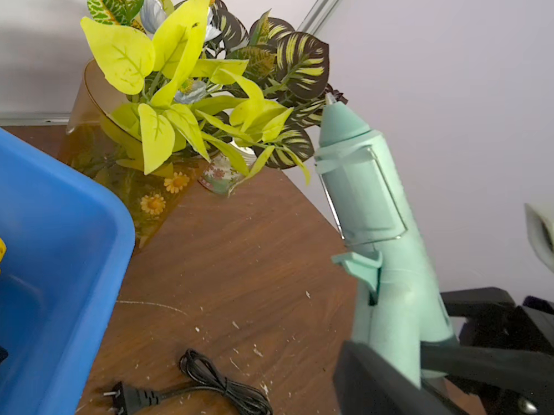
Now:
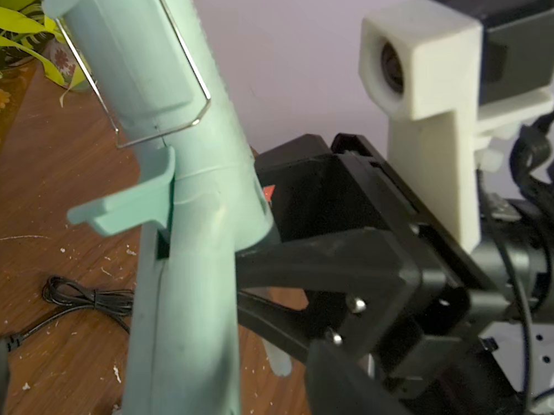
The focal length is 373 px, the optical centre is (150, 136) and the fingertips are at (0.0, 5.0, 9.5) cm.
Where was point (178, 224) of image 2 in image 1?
[383, 291]
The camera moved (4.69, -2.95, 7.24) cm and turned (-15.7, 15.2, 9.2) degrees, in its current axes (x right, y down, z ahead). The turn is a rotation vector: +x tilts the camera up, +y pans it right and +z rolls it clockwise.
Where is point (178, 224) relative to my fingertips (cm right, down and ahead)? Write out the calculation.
In image 1: (383, 291)
Lens distortion: small
Without the rotation = (383, 291) rotated by (15.7, -15.2, -9.2) degrees = (264, 145)
Disparity in x = 264 − 178 = 86 px
Pixels from centre = 264 − 150 = 114 px
Depth = (focal length × move right − pixels from centre × move ahead) ÷ disparity = (373 × 4.69 − 114 × 7.24) ÷ 86 = (1749.37 − 825.36) ÷ 86 = 924.01 ÷ 86 = 10.7 cm
Right of the camera = (x − centre x) × depth ÷ focal length = (178 − 150) × 10.7 ÷ 373 = 0.8 cm
Down from the camera = (y − centre y) × depth ÷ focal length = (224 − 136) × 10.7 ÷ 373 = 2.5 cm
From the fingertips = (right, down, depth) − fingertips = (0.8, 2.5, 10.7) − (0.0, 5.0, 9.5) = (0.8, -2.5, 1.2) cm
Between the fingers? no
